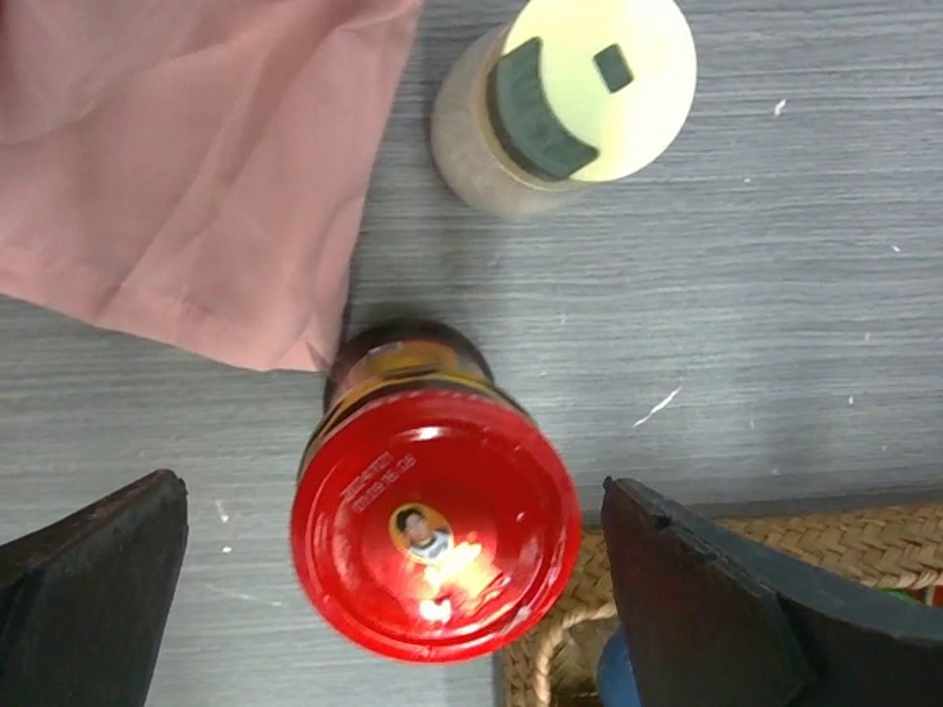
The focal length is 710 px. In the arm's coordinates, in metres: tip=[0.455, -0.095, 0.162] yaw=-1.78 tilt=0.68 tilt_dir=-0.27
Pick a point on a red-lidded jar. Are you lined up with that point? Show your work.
Red-lidded jar: at (436, 505)
Spot straight below the gripper: (391, 477)
Error right in the image: about 0.010 m
Error up in the image: about -0.007 m
Image right, in the arm's axes = (cos(yaw), sin(yaw)) = (cos(-1.78), sin(-1.78)) = (-0.208, -0.978)
Image up, in the arm's axes = (-sin(yaw), cos(yaw)) = (0.978, -0.208)
Move = error right * image right + error up * image up = 0.010 * (-0.208, -0.978) + (-0.007) * (0.978, -0.208) = (-0.009, -0.008) m
Goal = tip + move = (0.455, -0.095) + (-0.009, -0.008) = (0.446, -0.103) m
Length of the move = sqrt((-0.009)^2 + (-0.008)^2) = 0.012 m
Lined up (within 0.02 m)? 0.012 < 0.02, so yes
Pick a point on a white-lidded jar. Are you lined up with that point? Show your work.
White-lidded jar: at (565, 94)
Spot straight below the gripper: (391, 477)
Error right in the image: about 0.042 m
Error up in the image: about 0.083 m
Image right, in the arm's axes = (cos(yaw), sin(yaw)) = (cos(-1.78), sin(-1.78)) = (-0.208, -0.978)
Image up, in the arm's axes = (-sin(yaw), cos(yaw)) = (0.978, -0.208)
Move = error right * image right + error up * image up = 0.042 * (-0.208, -0.978) + 0.083 * (0.978, -0.208) = (0.072, -0.058) m
Goal = tip + move = (0.455, -0.095) + (0.072, -0.058) = (0.527, -0.153) m
Length of the move = sqrt(0.072^2 + (-0.058)^2) = 0.092 m
Lined up (within 0.02 m)? 0.092 >= 0.02, so no
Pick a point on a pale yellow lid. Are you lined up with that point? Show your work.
Pale yellow lid: at (633, 32)
Spot straight below the gripper: (391, 477)
Error right in the image: about 0.056 m
Error up in the image: about 0.097 m
Image right, in the arm's axes = (cos(yaw), sin(yaw)) = (cos(-1.78), sin(-1.78)) = (-0.208, -0.978)
Image up, in the arm's axes = (-sin(yaw), cos(yaw)) = (0.978, -0.208)
Move = error right * image right + error up * image up = 0.056 * (-0.208, -0.978) + 0.097 * (0.978, -0.208) = (0.083, -0.075) m
Goal = tip + move = (0.455, -0.095) + (0.083, -0.075) = (0.538, -0.170) m
Length of the move = sqrt(0.083^2 + (-0.075)^2) = 0.112 m
Lined up (within 0.02 m)? 0.112 >= 0.02, so no
